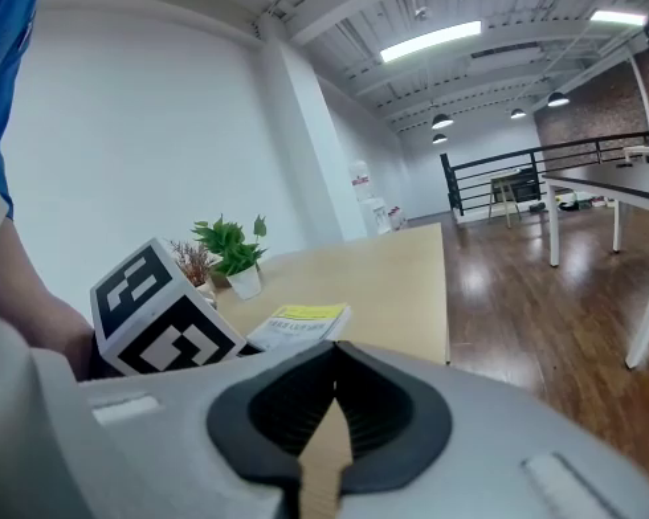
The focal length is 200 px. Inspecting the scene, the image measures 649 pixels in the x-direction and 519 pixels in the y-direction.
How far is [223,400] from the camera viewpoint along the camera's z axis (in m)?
0.058

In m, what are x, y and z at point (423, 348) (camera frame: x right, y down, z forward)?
(0.128, 0.121, 0.237)

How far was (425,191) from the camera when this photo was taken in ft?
15.820

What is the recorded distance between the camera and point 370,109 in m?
3.719

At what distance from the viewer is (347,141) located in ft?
8.530

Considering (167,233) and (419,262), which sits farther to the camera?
(167,233)

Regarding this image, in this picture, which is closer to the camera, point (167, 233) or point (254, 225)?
point (254, 225)

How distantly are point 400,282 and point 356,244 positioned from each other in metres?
0.467

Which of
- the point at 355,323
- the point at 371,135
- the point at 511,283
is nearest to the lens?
the point at 355,323

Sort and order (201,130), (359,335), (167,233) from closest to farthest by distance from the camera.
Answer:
(359,335)
(167,233)
(201,130)

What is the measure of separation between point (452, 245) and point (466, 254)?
432 mm

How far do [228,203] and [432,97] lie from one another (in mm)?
5027

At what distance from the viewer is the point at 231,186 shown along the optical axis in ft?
3.650

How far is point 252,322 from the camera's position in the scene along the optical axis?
1.577 ft

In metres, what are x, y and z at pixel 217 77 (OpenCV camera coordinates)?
(-0.779, -1.256, 0.999)

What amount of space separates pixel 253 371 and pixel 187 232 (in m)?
1.057

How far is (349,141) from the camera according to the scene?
2.619m

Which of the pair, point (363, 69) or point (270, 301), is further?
point (363, 69)

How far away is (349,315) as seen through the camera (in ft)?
1.212

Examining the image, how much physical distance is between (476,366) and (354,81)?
408.2 cm

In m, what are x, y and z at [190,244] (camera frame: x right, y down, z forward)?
(-0.668, -0.066, 0.898)

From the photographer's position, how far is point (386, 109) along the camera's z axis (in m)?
3.925

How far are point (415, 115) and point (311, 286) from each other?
5861 millimetres
